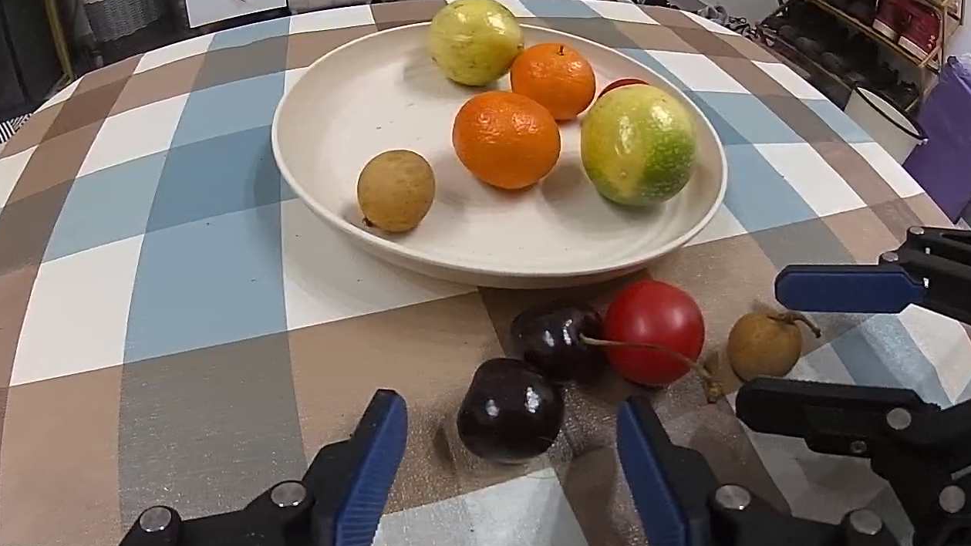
the red tomato @ column 654, row 313/the small brown fruit @ column 397, row 180 farther from lens: The small brown fruit
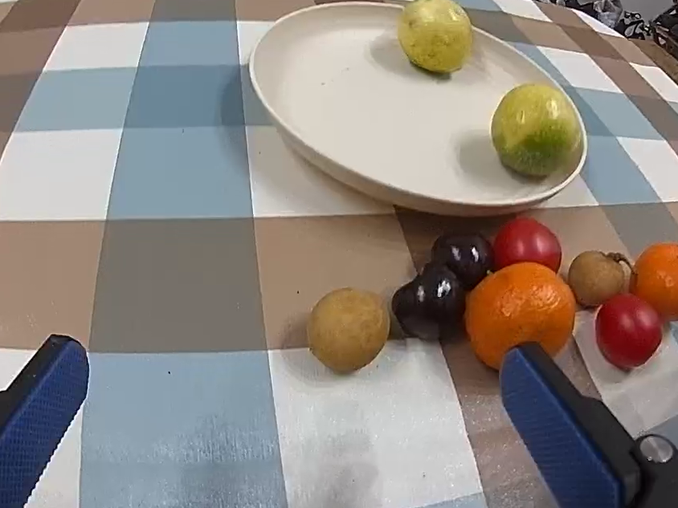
the small brown fruit @ column 598, row 275/the tan round fruit @ column 348, row 326 farther from lens: The small brown fruit
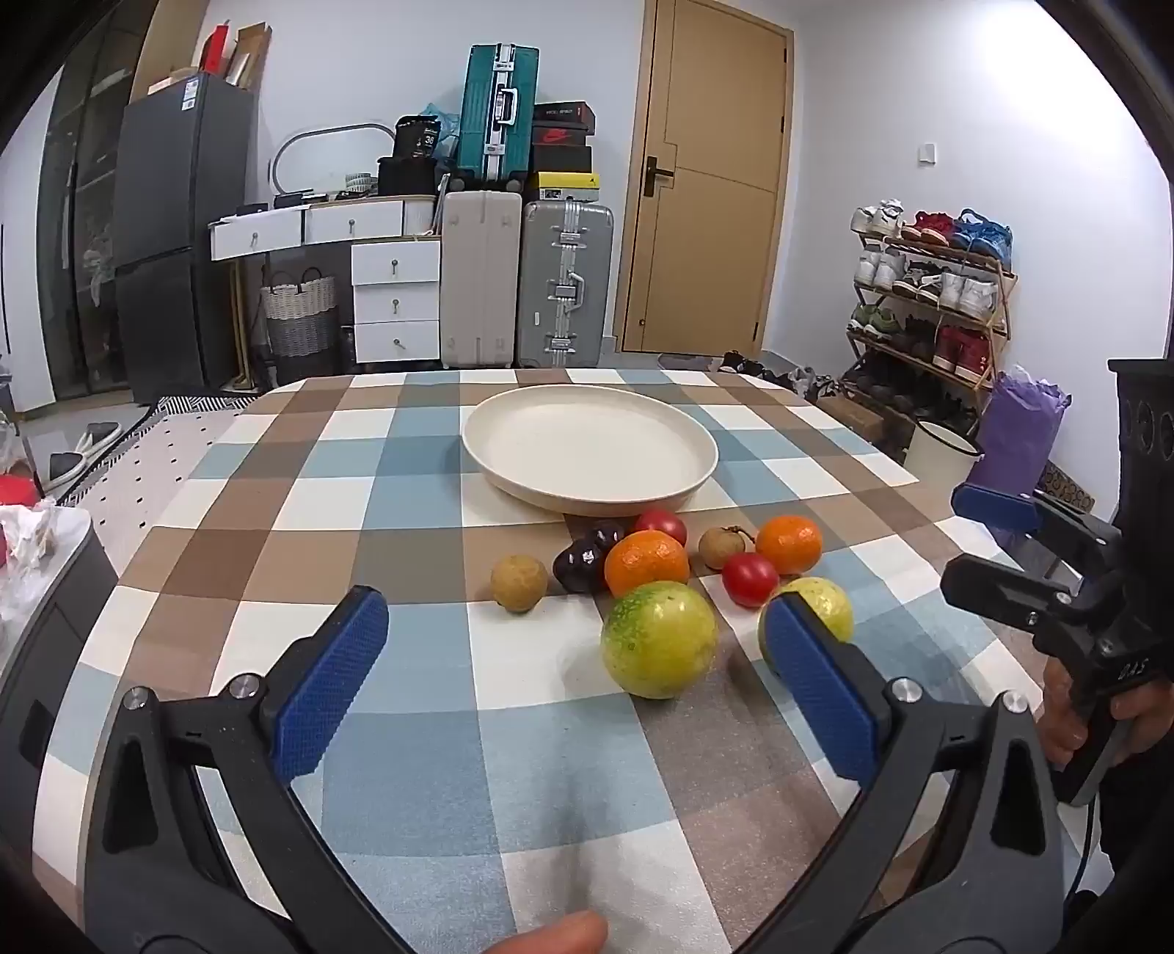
the small brown fruit @ column 719, row 544/the cream plate @ column 569, row 448 farther from lens: The cream plate
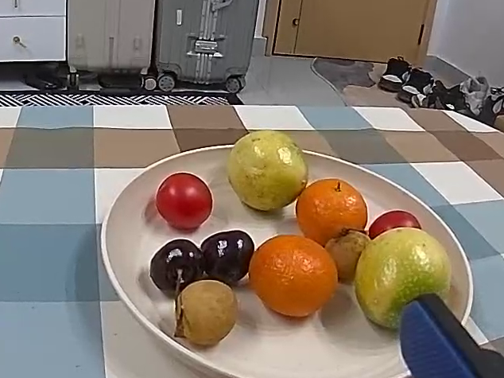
the red tomato @ column 184, row 200/the plate @ column 329, row 354 farther from lens: The red tomato
